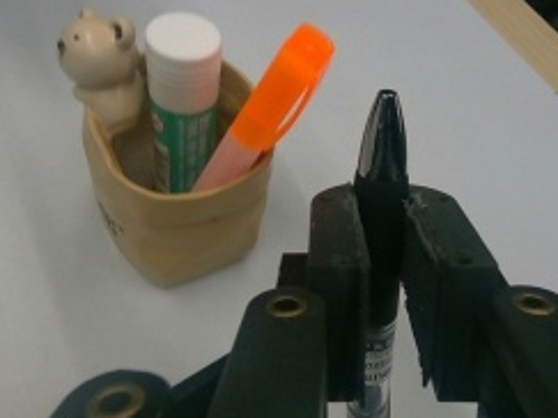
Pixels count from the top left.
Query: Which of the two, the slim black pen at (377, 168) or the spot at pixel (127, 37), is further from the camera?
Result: The spot at pixel (127, 37)
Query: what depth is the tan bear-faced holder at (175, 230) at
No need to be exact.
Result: 190 mm
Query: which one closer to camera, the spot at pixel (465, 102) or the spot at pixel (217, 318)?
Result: The spot at pixel (217, 318)
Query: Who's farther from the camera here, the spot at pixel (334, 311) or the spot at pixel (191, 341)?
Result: The spot at pixel (191, 341)
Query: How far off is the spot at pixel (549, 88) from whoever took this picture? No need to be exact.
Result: 361 mm
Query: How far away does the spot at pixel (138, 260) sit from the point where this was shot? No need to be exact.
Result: 217 mm
